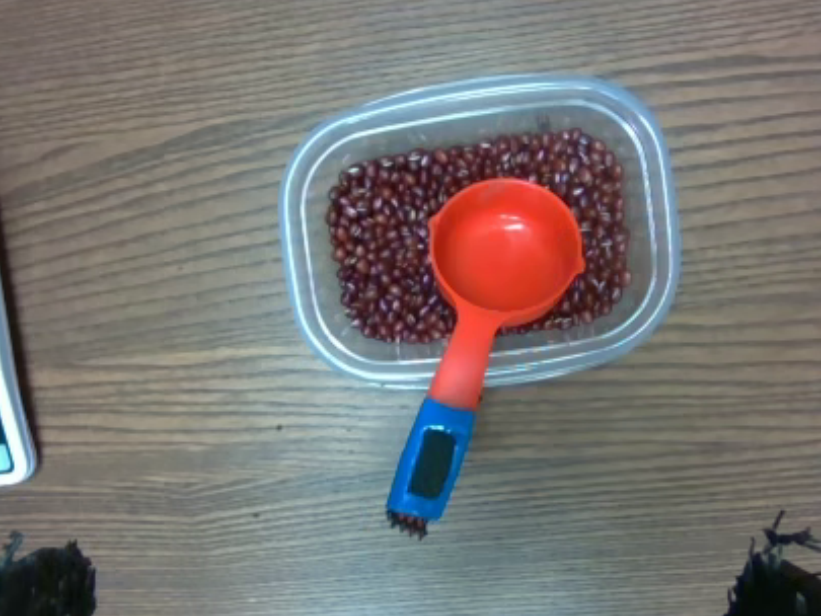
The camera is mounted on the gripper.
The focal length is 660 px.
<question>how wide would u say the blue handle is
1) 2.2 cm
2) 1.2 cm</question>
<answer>1</answer>
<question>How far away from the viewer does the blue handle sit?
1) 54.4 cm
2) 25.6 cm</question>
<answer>2</answer>
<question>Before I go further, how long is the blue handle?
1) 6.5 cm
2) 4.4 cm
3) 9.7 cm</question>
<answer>2</answer>
